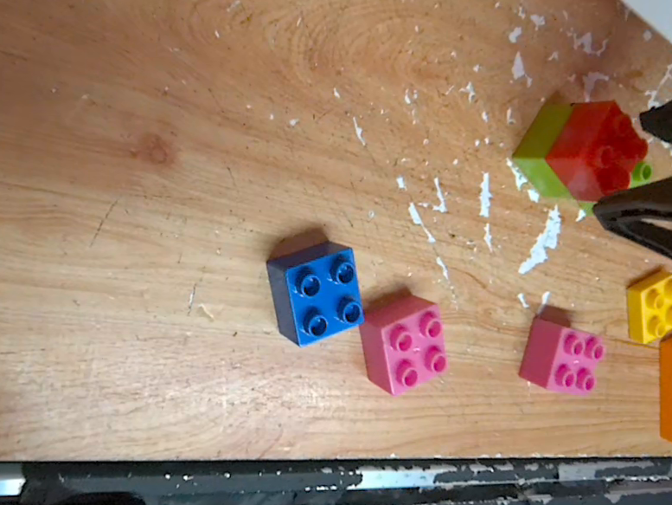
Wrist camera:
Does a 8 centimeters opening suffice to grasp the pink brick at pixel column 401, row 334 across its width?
yep
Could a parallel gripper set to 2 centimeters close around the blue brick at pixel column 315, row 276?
nope
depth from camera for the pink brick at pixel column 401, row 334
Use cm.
25.1 centimeters
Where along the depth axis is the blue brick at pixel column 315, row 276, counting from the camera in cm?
22.9 centimeters
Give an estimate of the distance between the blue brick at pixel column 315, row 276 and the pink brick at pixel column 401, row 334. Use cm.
5.0 centimeters
